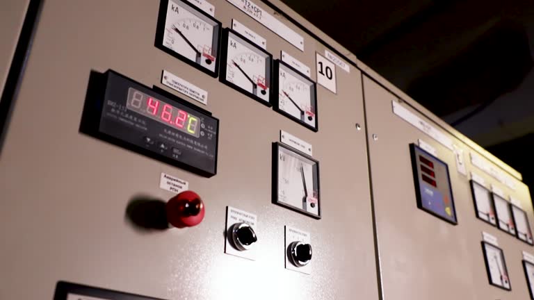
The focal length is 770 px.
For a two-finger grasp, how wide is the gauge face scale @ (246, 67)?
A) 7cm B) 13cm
A) 7cm
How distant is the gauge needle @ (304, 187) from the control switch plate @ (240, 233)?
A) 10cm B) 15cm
B) 15cm
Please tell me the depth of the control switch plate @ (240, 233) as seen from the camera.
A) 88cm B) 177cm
A) 88cm
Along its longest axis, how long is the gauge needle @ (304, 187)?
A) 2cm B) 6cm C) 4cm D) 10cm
B) 6cm
